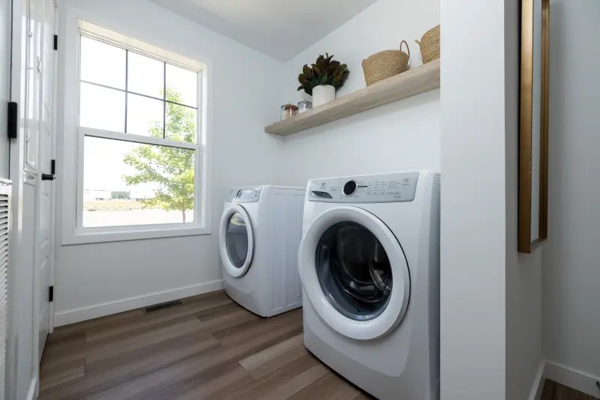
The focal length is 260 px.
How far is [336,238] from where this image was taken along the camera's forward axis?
1.29 m

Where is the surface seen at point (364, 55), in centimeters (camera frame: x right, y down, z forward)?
(51, -115, 207)

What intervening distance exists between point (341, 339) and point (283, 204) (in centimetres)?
94

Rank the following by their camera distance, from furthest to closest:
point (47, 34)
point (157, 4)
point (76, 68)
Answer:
point (157, 4)
point (76, 68)
point (47, 34)

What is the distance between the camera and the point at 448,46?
0.82 meters

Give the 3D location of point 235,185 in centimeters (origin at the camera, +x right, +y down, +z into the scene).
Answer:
(-60, -14, 243)

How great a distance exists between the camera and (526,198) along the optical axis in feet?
2.59

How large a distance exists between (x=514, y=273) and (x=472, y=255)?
159 mm

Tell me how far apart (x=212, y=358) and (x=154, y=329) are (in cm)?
54

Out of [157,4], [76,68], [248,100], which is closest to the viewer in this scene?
[76,68]

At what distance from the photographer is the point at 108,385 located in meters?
1.13

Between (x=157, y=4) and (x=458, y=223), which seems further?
(x=157, y=4)

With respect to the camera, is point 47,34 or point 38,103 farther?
point 47,34

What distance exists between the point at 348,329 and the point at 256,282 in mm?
867

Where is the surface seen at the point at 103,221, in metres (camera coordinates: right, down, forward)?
(-1.42, 0.15, 1.88)

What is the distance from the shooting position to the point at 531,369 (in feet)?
3.34

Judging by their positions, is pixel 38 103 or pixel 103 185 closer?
pixel 38 103

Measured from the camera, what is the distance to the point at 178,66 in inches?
88.9

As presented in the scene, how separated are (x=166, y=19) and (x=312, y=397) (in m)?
2.70

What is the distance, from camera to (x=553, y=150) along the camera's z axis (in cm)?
121

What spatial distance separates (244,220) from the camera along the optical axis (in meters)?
1.86

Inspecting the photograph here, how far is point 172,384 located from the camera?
3.76 feet

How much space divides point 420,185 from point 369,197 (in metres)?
0.20
